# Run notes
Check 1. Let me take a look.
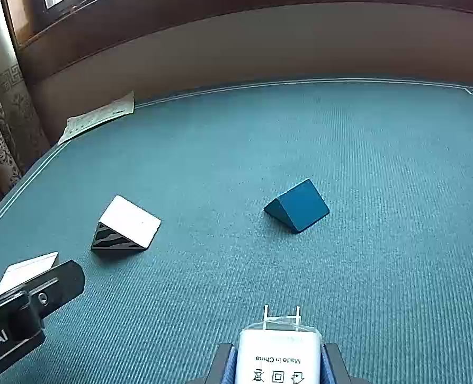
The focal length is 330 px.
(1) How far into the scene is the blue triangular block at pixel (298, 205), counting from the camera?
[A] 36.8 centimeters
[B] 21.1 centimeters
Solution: B
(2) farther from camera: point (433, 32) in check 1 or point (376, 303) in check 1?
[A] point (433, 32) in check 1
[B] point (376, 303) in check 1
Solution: A
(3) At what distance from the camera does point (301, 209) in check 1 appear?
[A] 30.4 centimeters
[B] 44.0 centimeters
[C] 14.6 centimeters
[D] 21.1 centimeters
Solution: D
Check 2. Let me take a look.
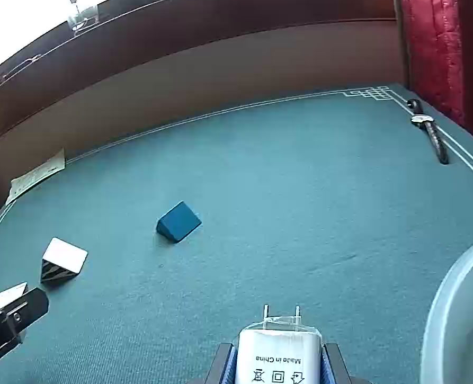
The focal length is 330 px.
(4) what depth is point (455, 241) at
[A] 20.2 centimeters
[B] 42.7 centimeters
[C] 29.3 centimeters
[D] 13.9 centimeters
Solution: A
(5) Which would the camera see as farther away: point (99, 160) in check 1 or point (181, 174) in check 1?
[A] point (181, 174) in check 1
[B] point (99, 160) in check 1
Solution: B
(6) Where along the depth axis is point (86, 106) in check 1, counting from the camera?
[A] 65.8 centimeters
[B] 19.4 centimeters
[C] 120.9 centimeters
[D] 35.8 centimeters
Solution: A
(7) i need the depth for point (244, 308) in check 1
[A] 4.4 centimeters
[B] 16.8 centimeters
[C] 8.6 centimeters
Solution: B
